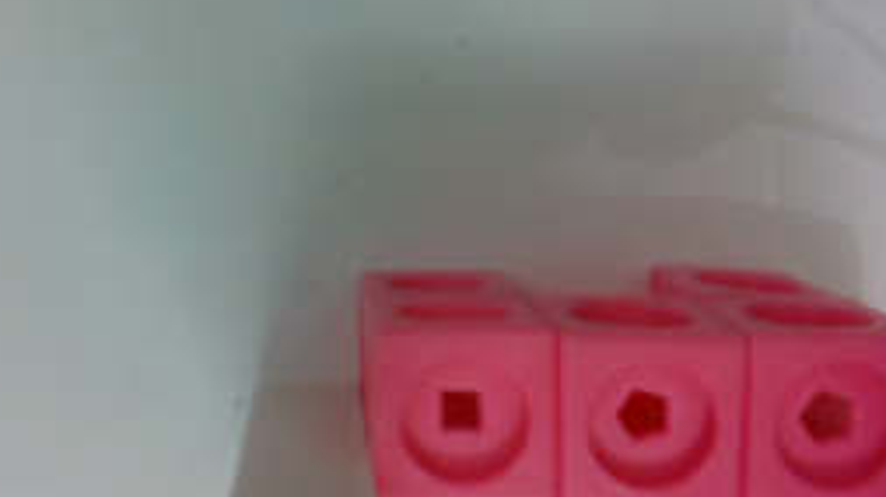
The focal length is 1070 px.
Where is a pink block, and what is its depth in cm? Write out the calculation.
Location: (649, 365)
Edges: (562, 402), (741, 407)
Size in pixels = sqrt((741 - 562)^2 + (407 - 402)^2) = 179 px
Real size: about 1.9 cm
Distance from the camera = focal length * real size / size in pixels = 1070 * 1.9 / 179 = 11.4 cm
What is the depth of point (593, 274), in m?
0.15
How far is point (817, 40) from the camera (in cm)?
15.1
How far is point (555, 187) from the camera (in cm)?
15.2
